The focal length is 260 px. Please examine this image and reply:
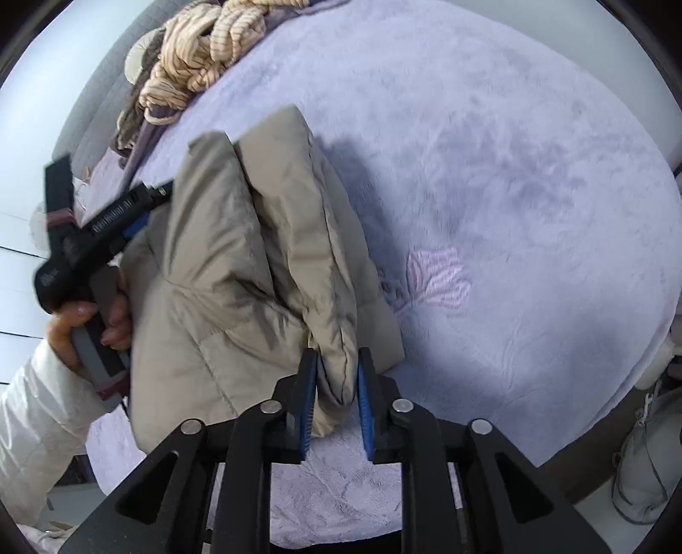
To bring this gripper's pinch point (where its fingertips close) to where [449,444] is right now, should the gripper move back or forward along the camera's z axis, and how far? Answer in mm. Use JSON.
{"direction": "back", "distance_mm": 65}

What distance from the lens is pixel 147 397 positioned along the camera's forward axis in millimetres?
139

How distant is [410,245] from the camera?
0.183 meters

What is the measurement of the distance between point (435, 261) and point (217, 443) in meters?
0.165

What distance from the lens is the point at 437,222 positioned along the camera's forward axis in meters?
0.176

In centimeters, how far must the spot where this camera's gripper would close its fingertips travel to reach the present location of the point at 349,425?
6.9

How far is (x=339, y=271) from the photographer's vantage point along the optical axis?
13.7cm

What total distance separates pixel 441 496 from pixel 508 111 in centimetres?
26.3

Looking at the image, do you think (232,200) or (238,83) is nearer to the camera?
(232,200)

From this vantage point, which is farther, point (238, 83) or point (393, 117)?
point (238, 83)

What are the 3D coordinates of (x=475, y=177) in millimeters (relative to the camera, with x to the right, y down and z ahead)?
(108, -87, 168)

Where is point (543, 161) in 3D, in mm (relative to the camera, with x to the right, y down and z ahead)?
(162, -100, 136)

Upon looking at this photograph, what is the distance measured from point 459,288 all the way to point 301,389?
4.88 inches

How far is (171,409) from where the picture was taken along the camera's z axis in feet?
0.439

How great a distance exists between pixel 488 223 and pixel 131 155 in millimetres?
863

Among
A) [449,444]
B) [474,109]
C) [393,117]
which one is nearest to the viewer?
[449,444]

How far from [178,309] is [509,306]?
0.704 feet

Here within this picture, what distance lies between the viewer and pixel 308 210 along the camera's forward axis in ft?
0.461

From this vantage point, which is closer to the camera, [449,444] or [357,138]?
[449,444]

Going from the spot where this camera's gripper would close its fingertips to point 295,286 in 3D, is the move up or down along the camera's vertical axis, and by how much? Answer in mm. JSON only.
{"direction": "up", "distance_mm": 39}

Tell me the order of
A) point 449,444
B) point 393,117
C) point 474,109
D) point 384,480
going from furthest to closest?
point 393,117, point 474,109, point 384,480, point 449,444

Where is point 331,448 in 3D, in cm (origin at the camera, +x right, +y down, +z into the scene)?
(-0.2, 11.2, 16.5)

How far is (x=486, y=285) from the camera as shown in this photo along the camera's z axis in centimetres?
15.1

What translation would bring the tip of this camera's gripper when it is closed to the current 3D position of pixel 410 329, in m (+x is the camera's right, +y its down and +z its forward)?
(0.049, -0.011, 0.041)

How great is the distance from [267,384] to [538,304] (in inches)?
6.86

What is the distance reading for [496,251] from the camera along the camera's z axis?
151 millimetres

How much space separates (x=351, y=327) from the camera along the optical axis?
0.128 m
